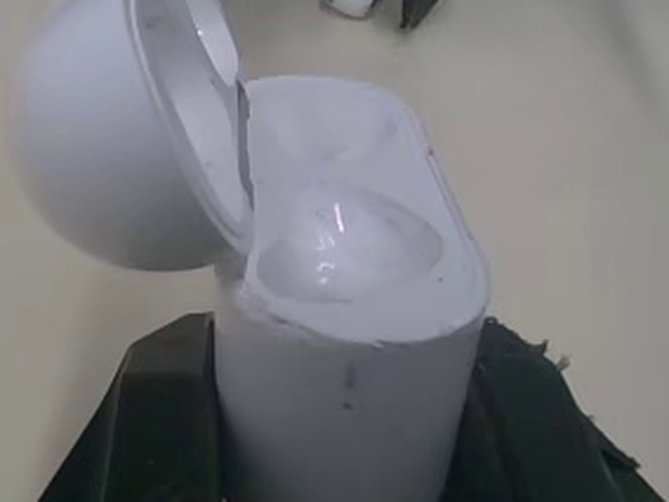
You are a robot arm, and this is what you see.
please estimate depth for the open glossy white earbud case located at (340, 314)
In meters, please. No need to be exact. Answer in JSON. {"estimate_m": 0.07}
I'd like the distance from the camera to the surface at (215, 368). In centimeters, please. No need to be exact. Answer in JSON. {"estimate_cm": 8}
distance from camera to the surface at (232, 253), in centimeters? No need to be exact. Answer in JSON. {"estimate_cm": 7}
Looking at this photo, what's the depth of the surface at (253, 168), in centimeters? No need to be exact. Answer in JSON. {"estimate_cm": 8}
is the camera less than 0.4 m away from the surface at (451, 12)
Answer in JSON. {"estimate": true}
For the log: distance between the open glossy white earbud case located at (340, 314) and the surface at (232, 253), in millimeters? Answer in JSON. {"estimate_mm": 10}
